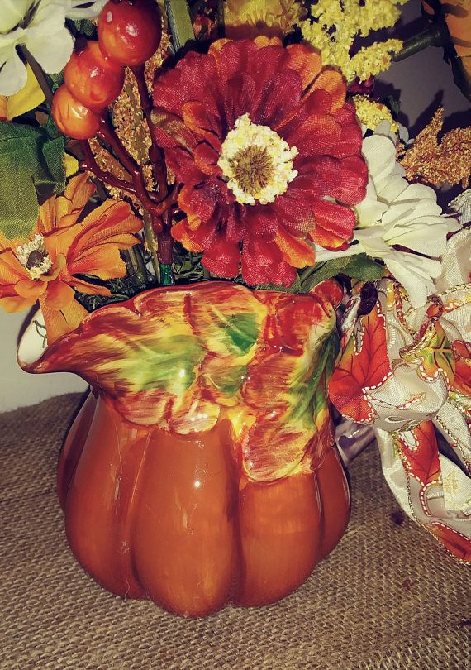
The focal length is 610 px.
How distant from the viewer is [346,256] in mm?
380

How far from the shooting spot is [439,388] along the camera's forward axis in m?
0.44

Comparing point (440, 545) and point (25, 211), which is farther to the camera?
point (440, 545)

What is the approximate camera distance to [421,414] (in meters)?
0.45

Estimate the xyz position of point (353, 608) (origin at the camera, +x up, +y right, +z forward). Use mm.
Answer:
(-218, 94, 487)

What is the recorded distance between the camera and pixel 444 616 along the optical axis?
486 mm

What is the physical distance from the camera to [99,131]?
321 millimetres

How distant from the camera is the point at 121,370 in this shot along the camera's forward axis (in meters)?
0.36

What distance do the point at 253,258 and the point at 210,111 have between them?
74mm

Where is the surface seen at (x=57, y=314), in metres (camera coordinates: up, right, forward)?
(0.01, -0.11, 0.38)

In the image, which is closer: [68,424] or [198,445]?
[198,445]

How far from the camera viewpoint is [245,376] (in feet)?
1.22

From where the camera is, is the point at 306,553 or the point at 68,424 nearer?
the point at 306,553

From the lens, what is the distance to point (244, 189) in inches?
11.9

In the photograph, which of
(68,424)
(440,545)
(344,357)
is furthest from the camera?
(68,424)

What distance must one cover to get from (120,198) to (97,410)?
15cm

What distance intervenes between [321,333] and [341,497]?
172mm

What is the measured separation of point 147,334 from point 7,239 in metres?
0.10

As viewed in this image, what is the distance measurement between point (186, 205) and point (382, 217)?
0.12 m

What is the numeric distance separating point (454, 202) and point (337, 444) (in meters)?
0.22

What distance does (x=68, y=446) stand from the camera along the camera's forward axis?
0.48 meters

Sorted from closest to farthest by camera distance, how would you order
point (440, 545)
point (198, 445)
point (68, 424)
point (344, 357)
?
point (198, 445)
point (344, 357)
point (440, 545)
point (68, 424)

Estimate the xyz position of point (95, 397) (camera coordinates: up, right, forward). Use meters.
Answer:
(-0.05, -0.10, 0.44)
